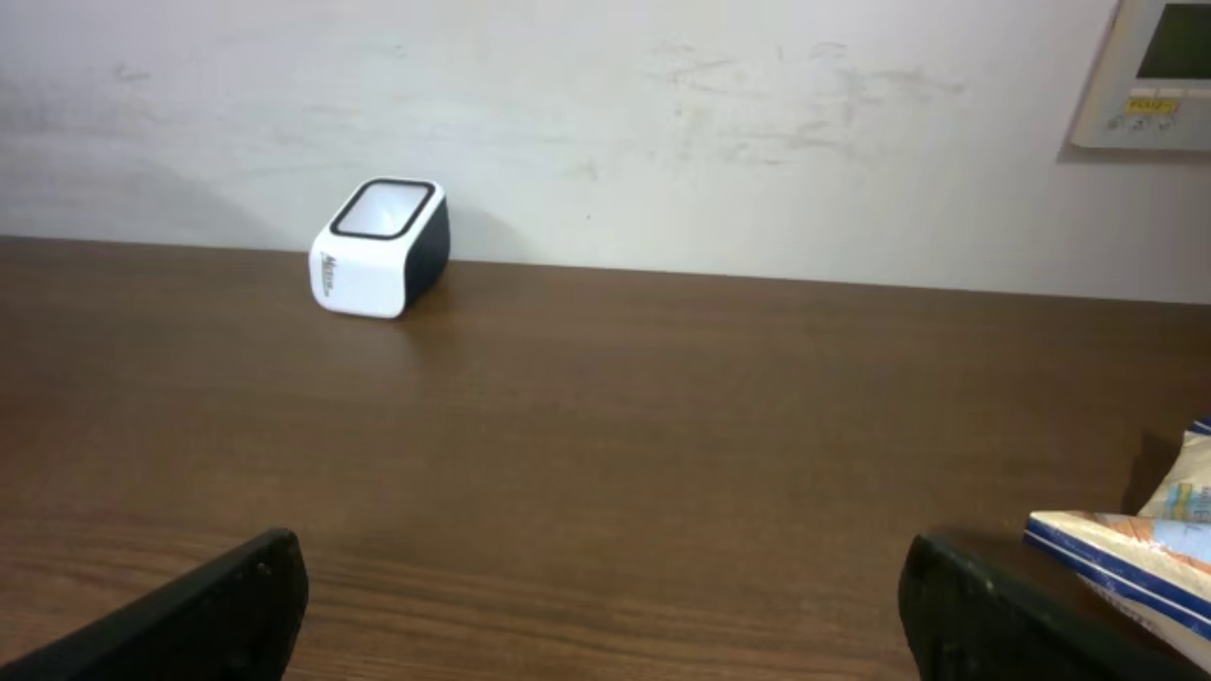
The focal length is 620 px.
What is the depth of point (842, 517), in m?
0.34
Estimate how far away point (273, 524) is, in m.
0.33
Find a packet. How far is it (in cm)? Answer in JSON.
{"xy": [1145, 530], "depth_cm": 25.0}
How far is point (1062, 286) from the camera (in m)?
0.59
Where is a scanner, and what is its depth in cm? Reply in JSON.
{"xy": [379, 246], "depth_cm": 51.1}
